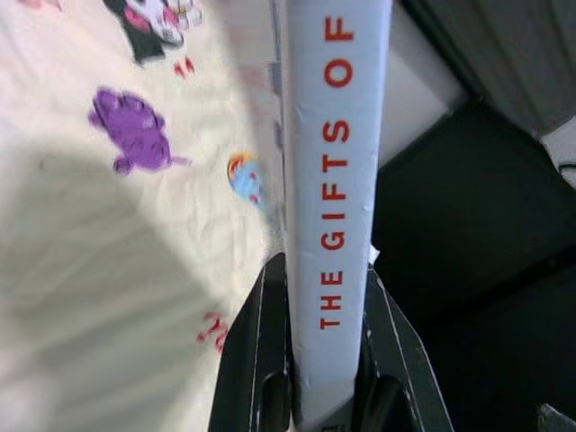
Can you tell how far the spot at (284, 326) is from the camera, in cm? 7.3 cm or so.
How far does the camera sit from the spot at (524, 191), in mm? The depth is 879 mm.
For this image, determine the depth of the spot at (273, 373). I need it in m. Around 0.064 m.
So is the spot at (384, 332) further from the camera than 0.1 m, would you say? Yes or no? No
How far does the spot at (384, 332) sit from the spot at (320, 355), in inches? The distance is about 0.6 in.
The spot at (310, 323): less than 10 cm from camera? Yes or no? Yes
